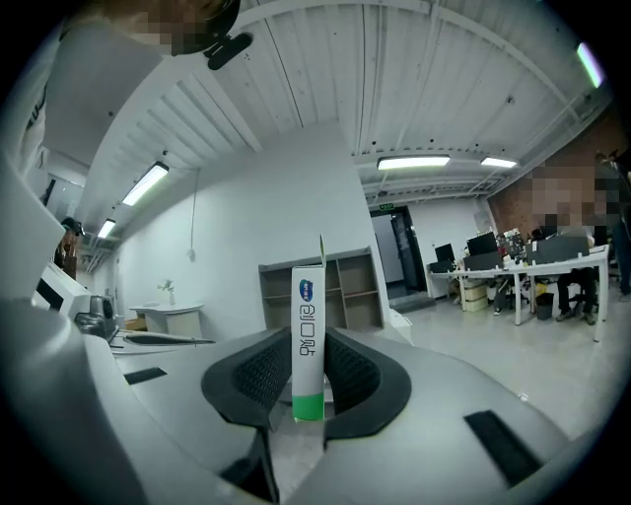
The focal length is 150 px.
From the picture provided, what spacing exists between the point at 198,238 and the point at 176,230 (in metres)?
0.439

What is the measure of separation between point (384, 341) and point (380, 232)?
12.749ft

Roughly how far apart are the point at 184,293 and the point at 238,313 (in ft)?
2.211

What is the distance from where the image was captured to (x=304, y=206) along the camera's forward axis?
3.466 feet

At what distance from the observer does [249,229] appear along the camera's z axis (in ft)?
3.594

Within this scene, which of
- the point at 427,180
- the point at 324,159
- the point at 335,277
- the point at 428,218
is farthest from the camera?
the point at 428,218

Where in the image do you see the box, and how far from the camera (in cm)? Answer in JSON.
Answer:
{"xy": [308, 335], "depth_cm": 9.3}

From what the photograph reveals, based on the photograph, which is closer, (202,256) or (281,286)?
(281,286)

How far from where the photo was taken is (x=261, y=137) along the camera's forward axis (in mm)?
1249

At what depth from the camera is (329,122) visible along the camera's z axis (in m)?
1.179

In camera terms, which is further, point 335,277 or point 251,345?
point 335,277

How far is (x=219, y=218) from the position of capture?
1.170 m

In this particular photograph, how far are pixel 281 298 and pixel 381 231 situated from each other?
3.325m

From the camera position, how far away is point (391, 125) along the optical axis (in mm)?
1206

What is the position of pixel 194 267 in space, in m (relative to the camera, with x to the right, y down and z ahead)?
(-1.106, 0.139, 1.144)

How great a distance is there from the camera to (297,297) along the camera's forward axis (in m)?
0.098

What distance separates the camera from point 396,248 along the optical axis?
3.446 metres

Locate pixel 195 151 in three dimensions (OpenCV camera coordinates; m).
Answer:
(-1.283, -1.090, 1.151)
